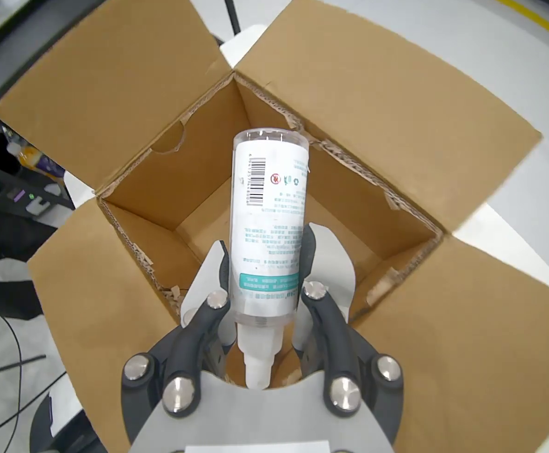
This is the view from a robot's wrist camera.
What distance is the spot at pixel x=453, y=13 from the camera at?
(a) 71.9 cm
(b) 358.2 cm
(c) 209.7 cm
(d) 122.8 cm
(d) 122.8 cm

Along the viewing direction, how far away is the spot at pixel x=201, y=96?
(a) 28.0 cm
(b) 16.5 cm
(a) 28.0 cm

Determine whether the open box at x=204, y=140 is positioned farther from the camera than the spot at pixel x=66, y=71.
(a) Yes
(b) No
(a) Yes

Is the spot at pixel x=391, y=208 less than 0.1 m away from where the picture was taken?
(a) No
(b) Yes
(a) No

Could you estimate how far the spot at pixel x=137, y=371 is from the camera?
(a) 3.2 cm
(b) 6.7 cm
(b) 6.7 cm

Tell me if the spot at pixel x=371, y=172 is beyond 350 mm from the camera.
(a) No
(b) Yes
(a) No

